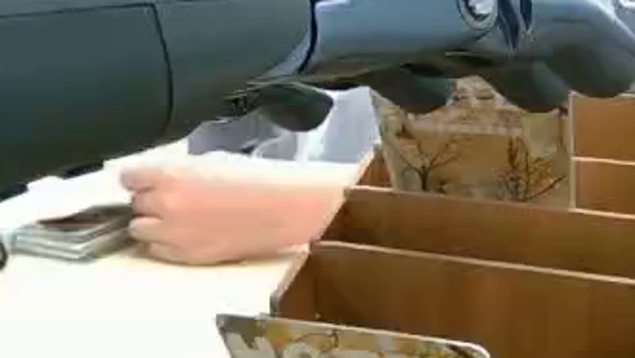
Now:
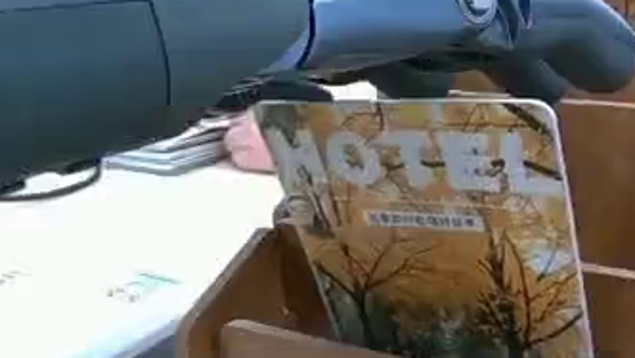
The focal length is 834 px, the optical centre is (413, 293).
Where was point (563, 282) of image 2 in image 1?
out of view
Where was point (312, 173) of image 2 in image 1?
out of view
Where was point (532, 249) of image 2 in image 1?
out of view
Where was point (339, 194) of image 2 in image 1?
out of view
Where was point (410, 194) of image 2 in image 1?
out of view
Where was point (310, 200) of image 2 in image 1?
out of view
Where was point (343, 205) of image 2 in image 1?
out of view
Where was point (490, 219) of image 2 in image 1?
out of view
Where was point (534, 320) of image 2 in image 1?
out of view
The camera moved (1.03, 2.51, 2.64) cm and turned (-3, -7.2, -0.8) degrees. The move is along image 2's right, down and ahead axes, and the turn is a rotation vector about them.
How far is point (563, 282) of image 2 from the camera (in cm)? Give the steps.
In image 1: out of view, so can't triangulate
Depth ~ 13.1 cm
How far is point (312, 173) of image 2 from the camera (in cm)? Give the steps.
In image 1: out of view, so can't triangulate
Depth ~ 14.2 cm
